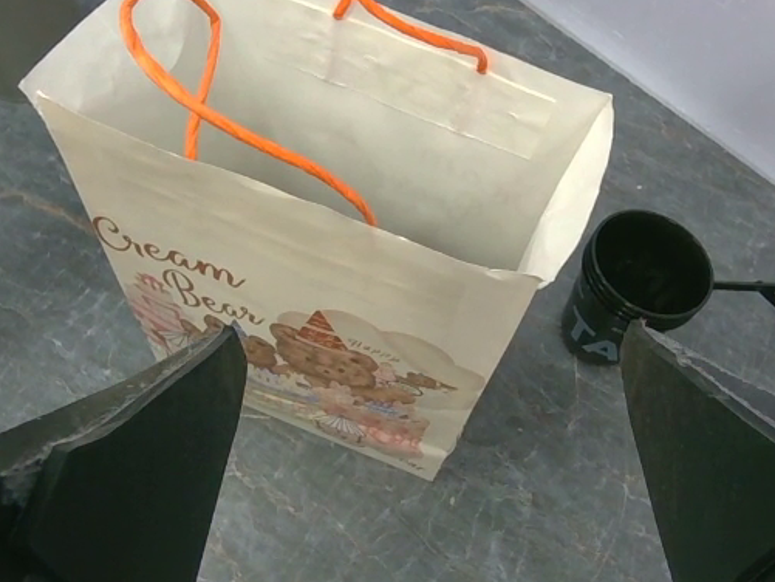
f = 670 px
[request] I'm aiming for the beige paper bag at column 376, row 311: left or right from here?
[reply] left
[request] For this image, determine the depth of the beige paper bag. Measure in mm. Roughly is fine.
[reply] 289
